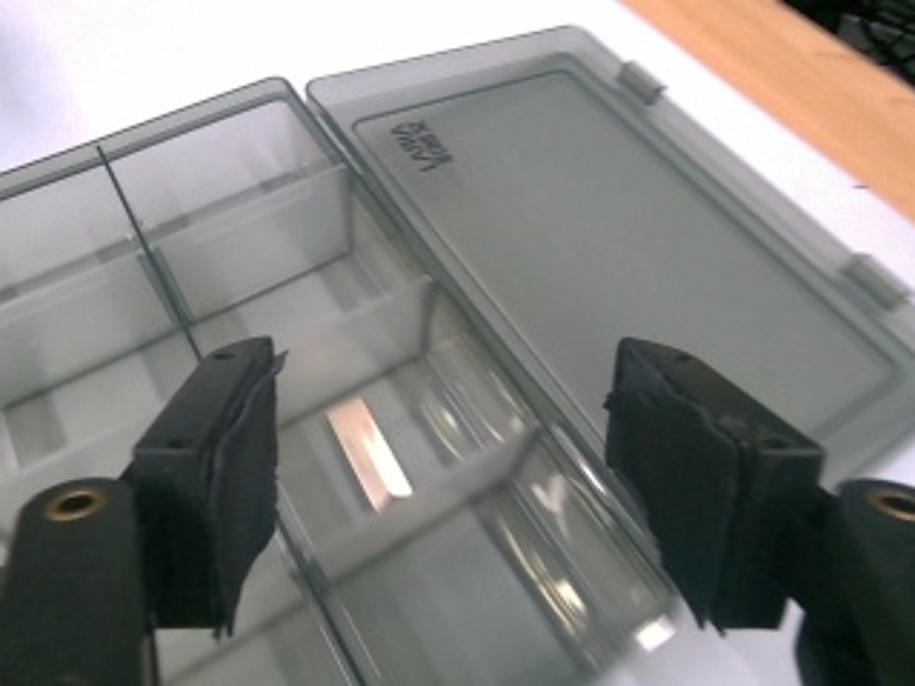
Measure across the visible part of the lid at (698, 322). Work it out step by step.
Real size ~ 23.0 cm
Opposite edges: (390, 66), (865, 461)
Apparent size = sqrt((865 - 390)**2 + (461 - 66)**2) = 618 px
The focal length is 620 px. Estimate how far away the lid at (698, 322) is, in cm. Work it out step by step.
Depth = focal length * real size / apparent size = 620 * 23.0 / 618 = 23.1 cm
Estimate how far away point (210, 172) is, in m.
0.219
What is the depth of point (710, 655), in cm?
16.0
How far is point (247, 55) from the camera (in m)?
0.279
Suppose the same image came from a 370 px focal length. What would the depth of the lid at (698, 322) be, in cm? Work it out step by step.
Depth = focal length * real size / apparent size = 370 * 23.0 / 618 = 13.8 cm
